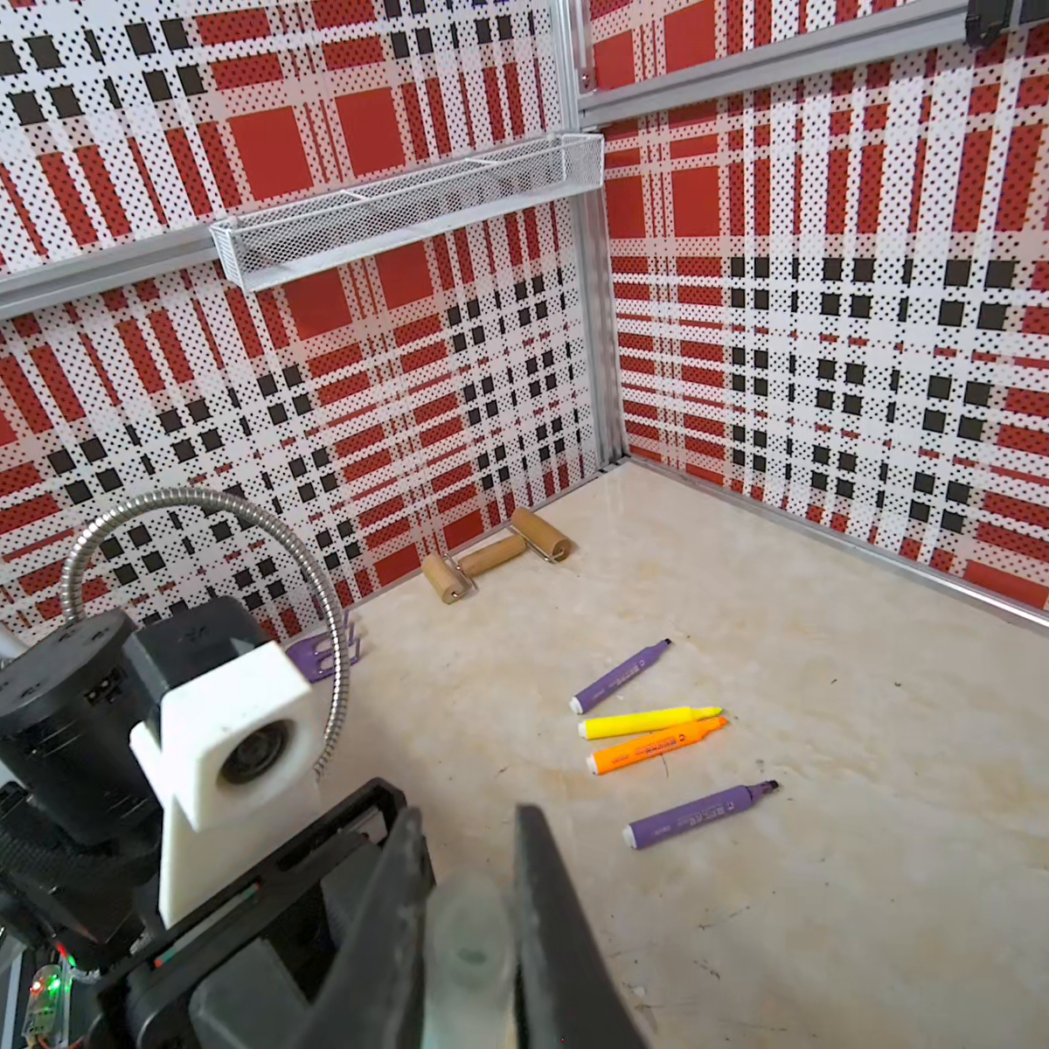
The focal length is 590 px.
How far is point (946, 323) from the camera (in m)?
0.534
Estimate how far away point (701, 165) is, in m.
0.662
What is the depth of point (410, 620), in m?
0.707
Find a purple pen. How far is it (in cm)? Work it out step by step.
Position in the image: (725, 802)
Edges: (625, 839), (778, 786)
Size in the image = √((778 − 625)² + (839 − 786)²) = 162 px
Actual size ≈ 12.3 cm
Depth = focal length × actual size / size in the image = 590 × 12.3 / 162 = 44.8 cm
